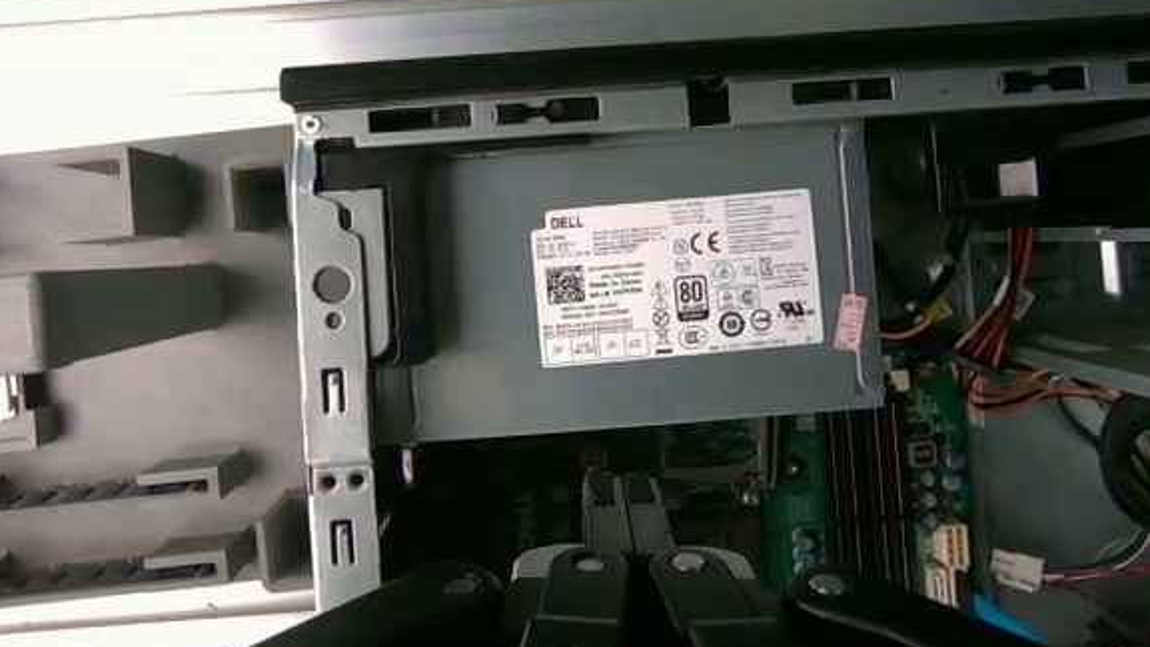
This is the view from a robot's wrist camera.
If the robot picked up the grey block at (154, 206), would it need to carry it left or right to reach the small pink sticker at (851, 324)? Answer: Right
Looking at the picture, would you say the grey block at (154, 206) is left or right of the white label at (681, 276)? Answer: Left
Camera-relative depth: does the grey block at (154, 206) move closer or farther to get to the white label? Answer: Closer
